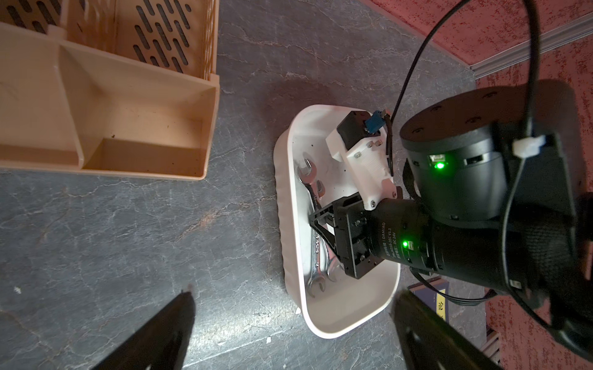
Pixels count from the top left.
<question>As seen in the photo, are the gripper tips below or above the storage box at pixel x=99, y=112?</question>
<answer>below</answer>
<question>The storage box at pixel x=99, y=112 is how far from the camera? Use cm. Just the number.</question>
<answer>17</answer>
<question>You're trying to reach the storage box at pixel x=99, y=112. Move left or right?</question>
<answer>left</answer>
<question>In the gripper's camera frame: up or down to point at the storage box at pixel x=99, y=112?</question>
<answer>up</answer>
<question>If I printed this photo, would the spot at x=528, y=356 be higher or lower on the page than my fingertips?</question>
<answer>lower</answer>
